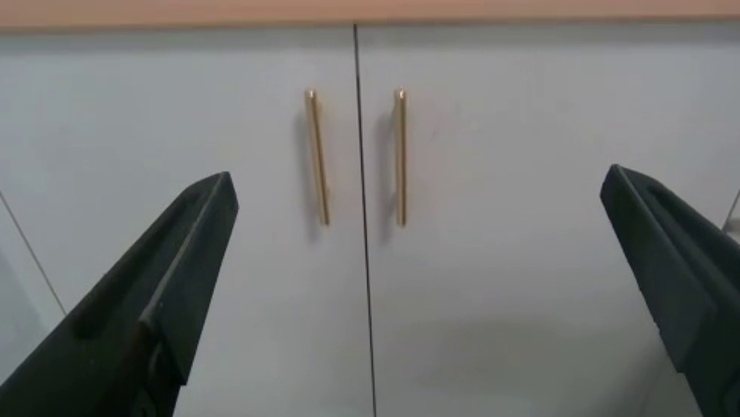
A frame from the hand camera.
Operator: Could you estimate how far pixel 593,41 is from the camera (centimeters)? Round it. Tell me briefly.
Robot: 40 cm, roughly.
Operator: What's the range from the camera to pixel 495,158 (centimeters)? Round it. Tell me briefly.
Robot: Maybe 47 cm.
Operator: How far is pixel 546,267 from me, looking through this camera (centimeters)? Round it. Tell me briefly.
Robot: I'd say 55 cm.
Operator: How far does pixel 642,388 lie from the point of view of this shot (centimeters)? Round it. Tell me briefly.
Robot: About 69 cm from the camera.
Operator: In terms of distance to the camera, which is greater: pixel 337,240 or pixel 613,410? Tell me briefly.
Robot: Probably pixel 613,410.
